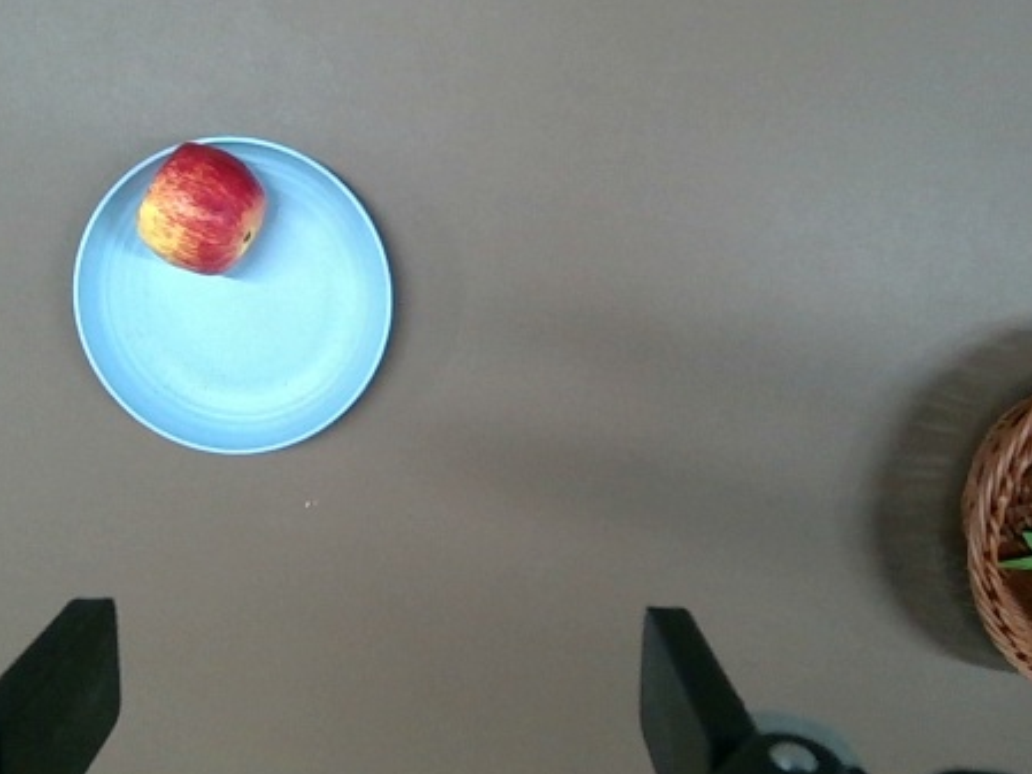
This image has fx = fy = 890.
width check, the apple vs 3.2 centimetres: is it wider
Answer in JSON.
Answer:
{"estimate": true}
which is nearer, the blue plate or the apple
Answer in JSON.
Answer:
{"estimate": "apple"}
